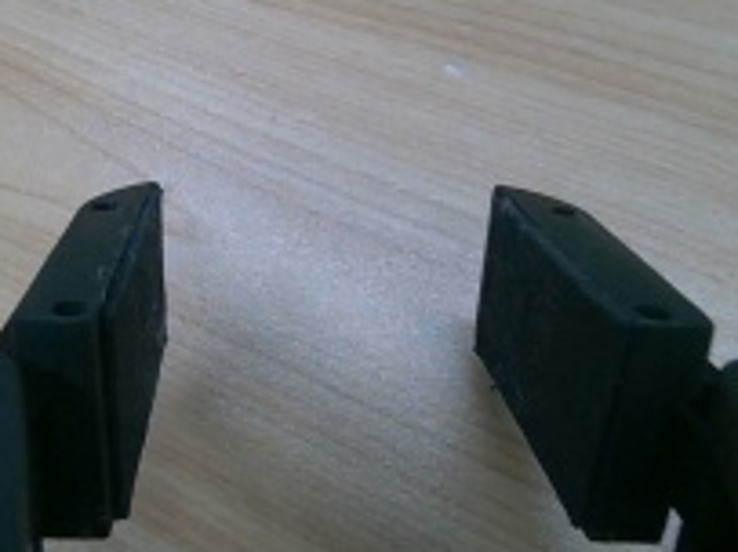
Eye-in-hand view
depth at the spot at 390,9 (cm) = 15
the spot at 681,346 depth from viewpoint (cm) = 7
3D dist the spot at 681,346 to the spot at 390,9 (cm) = 10
